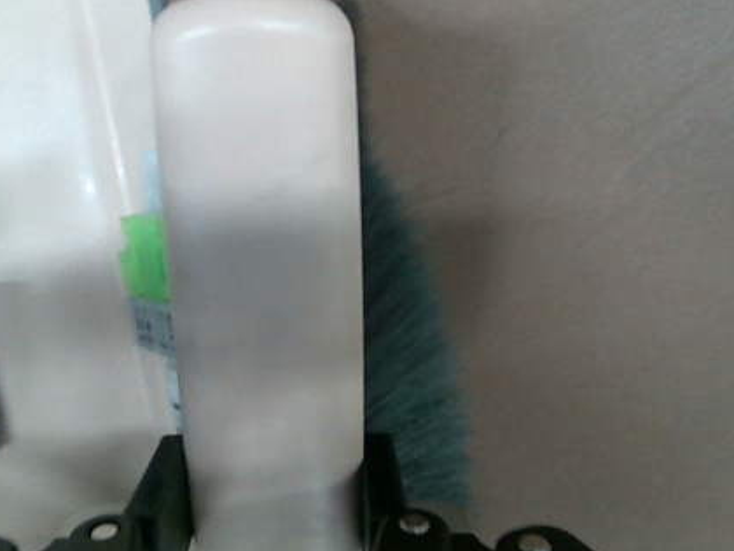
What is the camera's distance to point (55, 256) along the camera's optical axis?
0.642 feet

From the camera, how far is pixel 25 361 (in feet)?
0.677

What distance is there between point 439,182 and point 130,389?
4.24 inches

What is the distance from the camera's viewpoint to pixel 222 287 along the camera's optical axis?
0.126 meters

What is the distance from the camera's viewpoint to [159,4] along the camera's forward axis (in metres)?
0.177

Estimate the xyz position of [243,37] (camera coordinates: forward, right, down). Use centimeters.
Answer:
(11.5, -2.2, -4.2)

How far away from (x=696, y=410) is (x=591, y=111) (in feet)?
0.235

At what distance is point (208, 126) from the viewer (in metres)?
0.119

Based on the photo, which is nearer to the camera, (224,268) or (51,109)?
(224,268)

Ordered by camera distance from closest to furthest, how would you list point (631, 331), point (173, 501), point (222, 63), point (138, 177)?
point (222, 63) < point (173, 501) < point (631, 331) < point (138, 177)

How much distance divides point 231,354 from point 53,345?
0.102 metres

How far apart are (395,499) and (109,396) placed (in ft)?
0.346

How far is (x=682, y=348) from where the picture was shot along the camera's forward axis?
15.8 centimetres

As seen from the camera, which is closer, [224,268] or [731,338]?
[224,268]

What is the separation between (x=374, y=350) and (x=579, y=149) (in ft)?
0.232

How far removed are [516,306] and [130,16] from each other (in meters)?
0.128

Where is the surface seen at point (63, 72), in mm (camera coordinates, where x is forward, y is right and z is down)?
(184, -87, -58)

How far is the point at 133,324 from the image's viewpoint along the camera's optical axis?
0.186 meters

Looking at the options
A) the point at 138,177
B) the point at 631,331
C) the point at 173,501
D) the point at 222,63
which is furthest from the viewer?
the point at 138,177

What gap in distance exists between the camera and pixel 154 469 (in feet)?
0.469

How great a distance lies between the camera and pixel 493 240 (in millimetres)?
164

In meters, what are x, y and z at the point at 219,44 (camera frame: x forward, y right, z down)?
(0.115, -0.026, -0.041)

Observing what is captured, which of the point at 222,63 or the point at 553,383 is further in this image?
the point at 553,383
